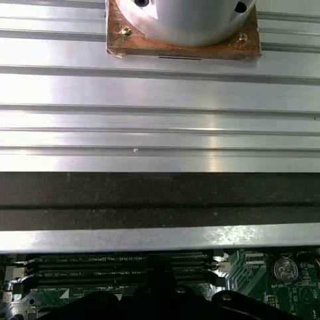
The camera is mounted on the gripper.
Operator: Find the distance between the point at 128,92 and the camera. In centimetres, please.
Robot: 25
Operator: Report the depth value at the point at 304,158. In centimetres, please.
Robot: 27
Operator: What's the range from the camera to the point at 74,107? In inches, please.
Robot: 10
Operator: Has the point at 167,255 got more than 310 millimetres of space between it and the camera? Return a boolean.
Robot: false
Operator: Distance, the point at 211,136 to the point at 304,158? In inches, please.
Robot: 4
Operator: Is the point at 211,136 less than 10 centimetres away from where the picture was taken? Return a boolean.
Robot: false
